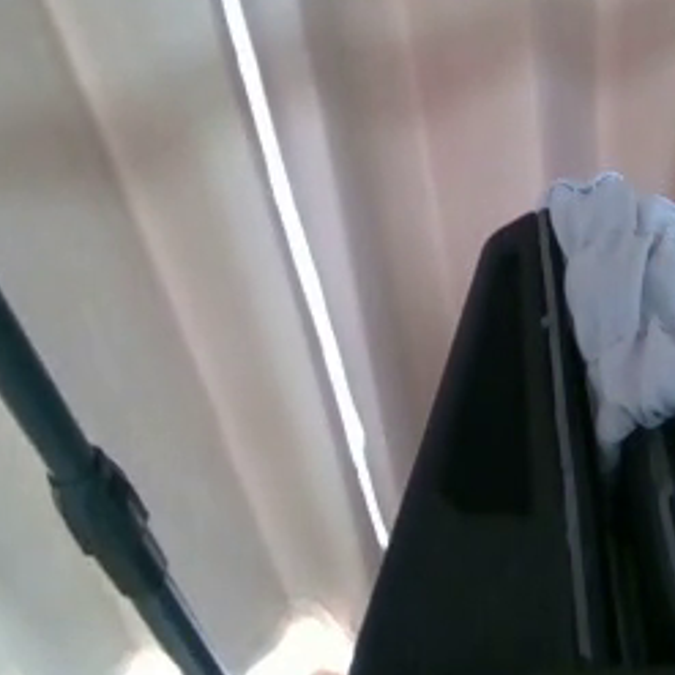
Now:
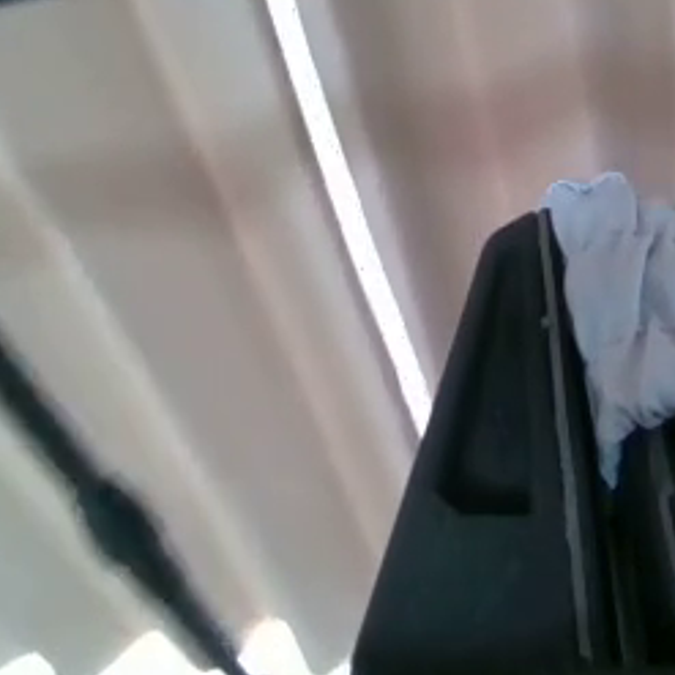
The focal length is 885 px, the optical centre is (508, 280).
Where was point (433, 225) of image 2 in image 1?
[366, 181]
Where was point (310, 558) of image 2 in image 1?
[209, 562]
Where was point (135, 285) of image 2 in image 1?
[27, 257]
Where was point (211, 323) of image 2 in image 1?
[113, 300]
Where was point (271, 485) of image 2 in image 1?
[171, 482]
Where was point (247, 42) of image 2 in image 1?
out of view
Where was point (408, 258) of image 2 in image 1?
[341, 214]
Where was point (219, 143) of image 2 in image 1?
[138, 87]
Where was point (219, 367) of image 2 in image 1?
[119, 351]
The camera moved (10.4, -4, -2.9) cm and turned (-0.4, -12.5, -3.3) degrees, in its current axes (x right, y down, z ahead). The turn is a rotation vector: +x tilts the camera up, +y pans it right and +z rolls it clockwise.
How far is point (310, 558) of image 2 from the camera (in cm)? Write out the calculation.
Match in image 1: (209, 562)
Lens distortion: small
With the camera's turn undone = (209, 562) rotated by (0.4, 12.5, 3.3) degrees = (398, 530)
Disparity in x = 398 - 310 = 88 px
Pixels from centre = 398 - 508 = -110 px
Depth = (focal length * move right - pixels from centre * move ahead) / disparity = (885 * 10.4 - (-110) * (-2.9)) / 88 = (9204 - 319) / 88 = 8885 / 88 = 101.0 cm
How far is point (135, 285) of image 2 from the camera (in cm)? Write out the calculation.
Match in image 1: (27, 257)
Lens distortion: small
With the camera's turn undone = (27, 257) rotated by (0.4, 12.5, 3.3) degrees = (256, 233)
Disparity in x = 256 - 135 = 121 px
Pixels from centre = 256 - 508 = -252 px
Depth = (focal length * move right - pixels from centre * move ahead) / disparity = (885 * 10.4 - (-252) * (-2.9)) / 121 = (9204 - 730.8) / 121 = 8473.2 / 121 = 70.0 cm
